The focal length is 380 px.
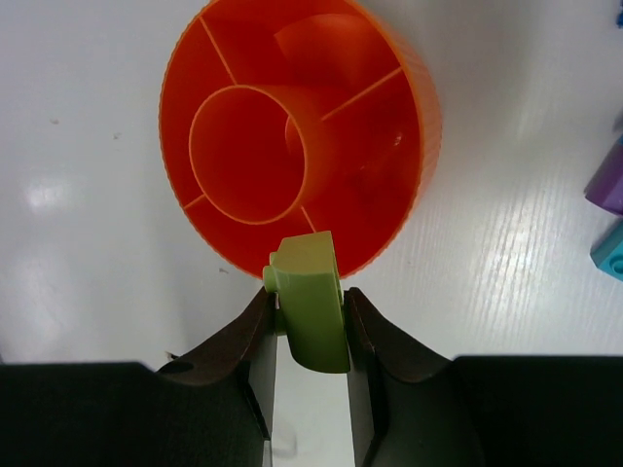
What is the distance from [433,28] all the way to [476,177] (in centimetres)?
9.3

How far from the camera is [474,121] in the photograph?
23.2 cm

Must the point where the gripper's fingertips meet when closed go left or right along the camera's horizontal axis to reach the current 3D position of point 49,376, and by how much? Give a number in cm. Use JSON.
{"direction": "left", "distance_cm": 2.1}

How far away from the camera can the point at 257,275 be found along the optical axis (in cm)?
22.0

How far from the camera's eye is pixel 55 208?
1.378 feet

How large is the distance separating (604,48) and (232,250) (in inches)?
9.04

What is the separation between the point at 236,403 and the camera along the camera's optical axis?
62 millimetres

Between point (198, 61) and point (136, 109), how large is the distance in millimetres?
159

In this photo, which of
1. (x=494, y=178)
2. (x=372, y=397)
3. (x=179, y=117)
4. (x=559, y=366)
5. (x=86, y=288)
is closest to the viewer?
(x=559, y=366)

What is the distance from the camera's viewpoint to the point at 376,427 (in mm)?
68

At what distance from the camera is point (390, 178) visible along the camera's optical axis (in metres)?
0.252

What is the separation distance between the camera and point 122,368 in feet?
0.109

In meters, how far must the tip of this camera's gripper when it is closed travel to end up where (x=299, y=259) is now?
0.025

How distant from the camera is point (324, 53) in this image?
0.761 feet

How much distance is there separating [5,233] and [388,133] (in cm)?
50.1

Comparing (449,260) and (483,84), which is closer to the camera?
(483,84)

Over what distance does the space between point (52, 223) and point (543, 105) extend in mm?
487

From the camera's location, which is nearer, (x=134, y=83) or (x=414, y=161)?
(x=414, y=161)

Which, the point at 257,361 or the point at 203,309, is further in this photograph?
the point at 203,309

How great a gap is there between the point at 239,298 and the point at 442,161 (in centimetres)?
21.4

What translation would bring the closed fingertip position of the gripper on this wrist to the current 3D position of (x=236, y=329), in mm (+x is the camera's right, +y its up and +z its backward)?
(-18, -2, 50)

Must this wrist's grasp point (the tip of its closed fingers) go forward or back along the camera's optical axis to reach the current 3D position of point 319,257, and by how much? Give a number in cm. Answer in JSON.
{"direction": "back", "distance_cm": 2.0}

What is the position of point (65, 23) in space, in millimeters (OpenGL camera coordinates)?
(-220, 187, -330)

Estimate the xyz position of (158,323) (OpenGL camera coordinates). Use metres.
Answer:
(-0.175, -0.093, -0.416)

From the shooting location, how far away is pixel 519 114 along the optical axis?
22.2 cm

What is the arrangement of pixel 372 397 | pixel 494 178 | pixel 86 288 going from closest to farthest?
pixel 372 397 → pixel 494 178 → pixel 86 288

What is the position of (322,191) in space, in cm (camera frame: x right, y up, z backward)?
(0.2, 2.5, -20.1)
